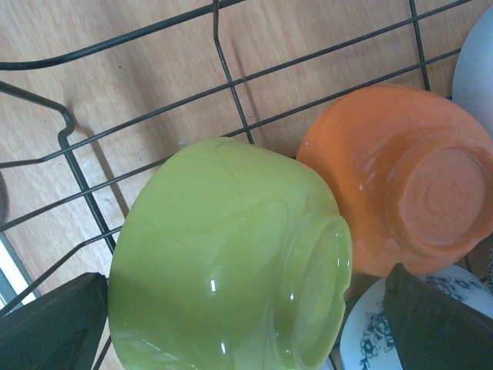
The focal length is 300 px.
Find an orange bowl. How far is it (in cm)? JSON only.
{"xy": [400, 181], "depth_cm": 13.6}
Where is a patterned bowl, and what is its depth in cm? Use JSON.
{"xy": [362, 339], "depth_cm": 18.6}
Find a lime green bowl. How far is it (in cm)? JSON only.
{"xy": [223, 262], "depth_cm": 8.1}
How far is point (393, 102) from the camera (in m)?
0.154
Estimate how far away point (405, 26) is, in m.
0.201
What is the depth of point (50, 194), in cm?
18.9
